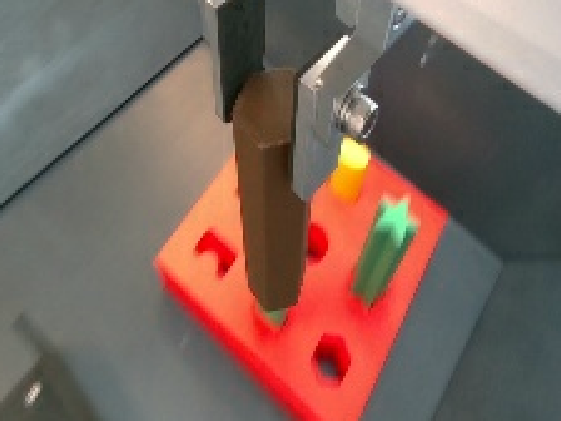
Input: Could you tell me how far apart the red board located at x=204, y=261 and the green star-topped post located at x=394, y=229 really are (centimeters)? Answer in JSON.
Output: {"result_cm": 19.3}
Input: What's your best estimate of how long the green star-topped post located at x=394, y=229 is (centimeters)? Answer in JSON.
Output: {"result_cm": 9.3}
Input: Of the two, the green star-topped post located at x=394, y=229 and the red board located at x=204, y=261, which is closest to the camera? Answer in JSON.
Output: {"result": "green star-topped post"}
